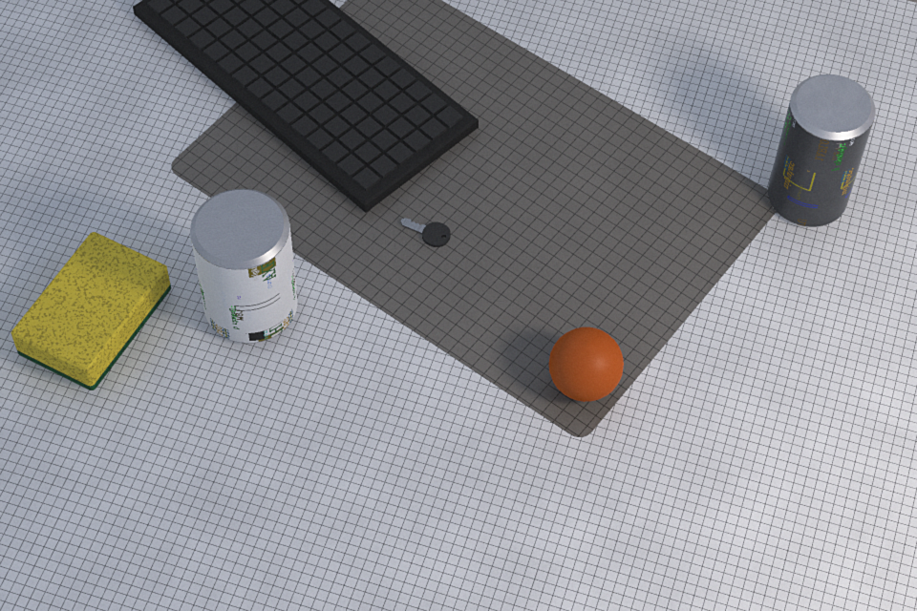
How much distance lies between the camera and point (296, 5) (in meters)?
1.625

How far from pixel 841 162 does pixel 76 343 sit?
606mm

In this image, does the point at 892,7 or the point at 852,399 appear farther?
the point at 892,7

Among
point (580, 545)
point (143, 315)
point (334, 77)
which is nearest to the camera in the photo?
point (580, 545)

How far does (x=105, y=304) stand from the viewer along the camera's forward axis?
1.429m

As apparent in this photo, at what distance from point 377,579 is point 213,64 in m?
0.499

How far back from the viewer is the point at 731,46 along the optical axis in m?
1.625

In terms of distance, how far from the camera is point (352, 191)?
1.513 m

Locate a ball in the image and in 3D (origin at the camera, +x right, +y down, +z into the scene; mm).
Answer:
[586,364], at (95, 44, 1379)

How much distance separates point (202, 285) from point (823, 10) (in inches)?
24.65

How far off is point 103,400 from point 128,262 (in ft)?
0.370

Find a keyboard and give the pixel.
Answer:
[318, 87]

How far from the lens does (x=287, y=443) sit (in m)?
1.399

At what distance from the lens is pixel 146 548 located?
4.426 ft

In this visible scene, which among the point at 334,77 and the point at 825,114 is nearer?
the point at 825,114

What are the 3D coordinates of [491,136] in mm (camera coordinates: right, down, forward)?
(28, -143, 1564)

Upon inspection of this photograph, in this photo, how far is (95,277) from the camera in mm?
1442

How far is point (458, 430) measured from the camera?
1.407 metres

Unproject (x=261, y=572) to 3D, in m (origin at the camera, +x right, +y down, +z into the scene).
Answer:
(-0.143, 0.193, 1.340)
